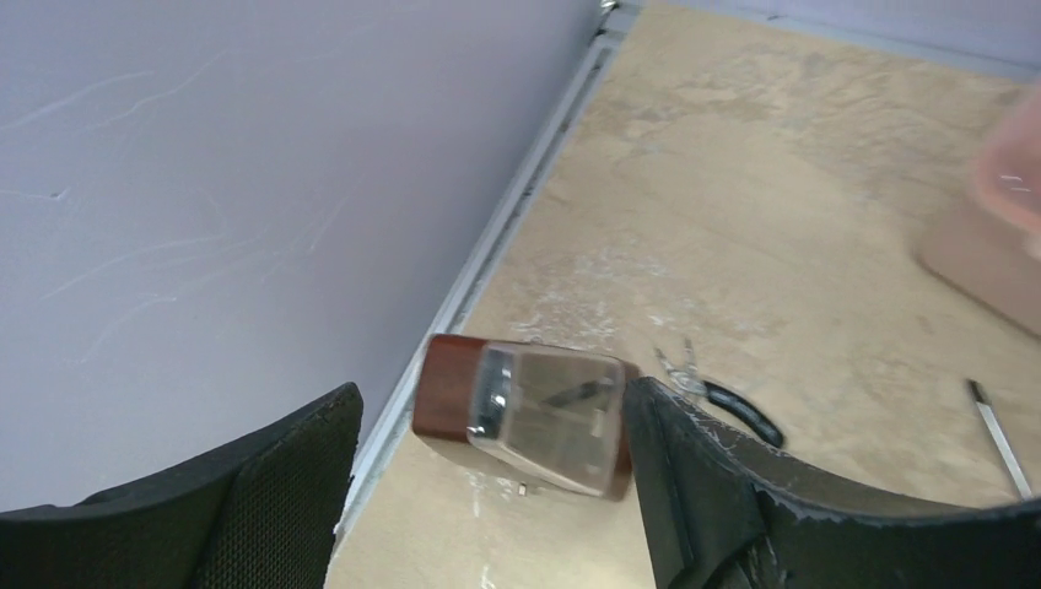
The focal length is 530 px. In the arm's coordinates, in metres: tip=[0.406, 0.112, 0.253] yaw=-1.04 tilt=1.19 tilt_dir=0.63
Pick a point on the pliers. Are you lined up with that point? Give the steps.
Pliers: pixel (684, 377)
Where the gripper would land, going straight down: (557, 422)
Gap right in the image ≈ 0.062 m
Gap up in the image ≈ 0.044 m
Image right, in the arm's axes = (cos(yaw), sin(yaw)) = (cos(-1.04), sin(-1.04)) = (0.506, -0.862)
Image up, in the arm's axes = (-sin(yaw), cos(yaw)) = (0.862, 0.506)
Move = gap right * image right + gap up * image up = 0.062 * (0.506, -0.862) + 0.044 * (0.862, 0.506) = (0.069, -0.031) m
Target = tip + move = (0.406, 0.112) + (0.069, -0.031) = (0.475, 0.081) m
Distance to move = sqrt(0.069^2 + (-0.031)^2) = 0.076 m
Lined up (within 0.02 m)? 0.076 >= 0.02, so no
